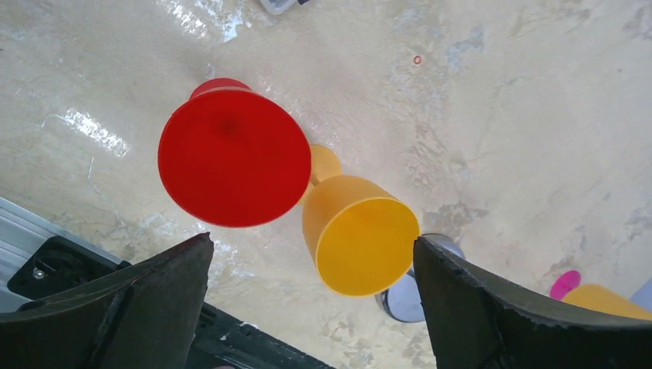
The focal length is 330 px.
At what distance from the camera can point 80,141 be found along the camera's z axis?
29.9 centimetres

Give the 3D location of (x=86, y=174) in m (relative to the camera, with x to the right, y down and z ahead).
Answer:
(-0.232, -0.013, 0.310)

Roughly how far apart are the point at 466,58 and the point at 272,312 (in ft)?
1.317

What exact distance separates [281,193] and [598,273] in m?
0.747

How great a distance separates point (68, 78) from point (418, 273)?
1.062 ft

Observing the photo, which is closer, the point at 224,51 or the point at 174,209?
the point at 224,51

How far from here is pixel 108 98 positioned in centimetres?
29.3

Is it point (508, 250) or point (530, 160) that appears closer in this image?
point (530, 160)

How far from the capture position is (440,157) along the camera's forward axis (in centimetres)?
43.1

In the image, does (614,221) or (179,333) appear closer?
(179,333)

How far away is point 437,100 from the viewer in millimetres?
399

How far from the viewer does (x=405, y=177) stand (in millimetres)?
426

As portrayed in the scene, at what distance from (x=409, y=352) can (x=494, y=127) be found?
1.276 feet

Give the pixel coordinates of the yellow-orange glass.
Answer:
(361,241)

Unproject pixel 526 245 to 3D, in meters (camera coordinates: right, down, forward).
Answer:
(0.330, 0.098, 0.554)

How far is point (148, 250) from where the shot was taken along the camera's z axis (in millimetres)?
354

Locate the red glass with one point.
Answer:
(234,173)

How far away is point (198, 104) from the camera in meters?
0.174

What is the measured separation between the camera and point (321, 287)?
446mm
